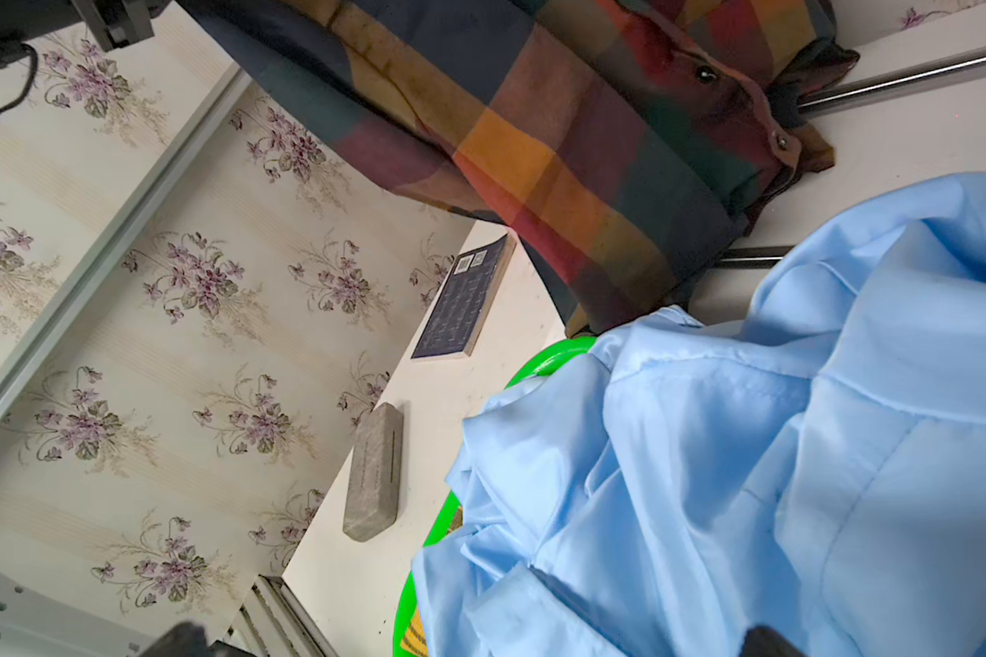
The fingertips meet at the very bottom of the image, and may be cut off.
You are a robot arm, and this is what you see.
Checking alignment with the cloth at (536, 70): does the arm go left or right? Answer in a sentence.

To reach the cloth at (536, 70), the hand has to go right.

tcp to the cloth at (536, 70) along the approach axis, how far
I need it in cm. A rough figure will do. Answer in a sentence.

Along the gripper's pointing direction, the cloth at (536, 70) lies ahead of the fingertips by 29 centimetres.

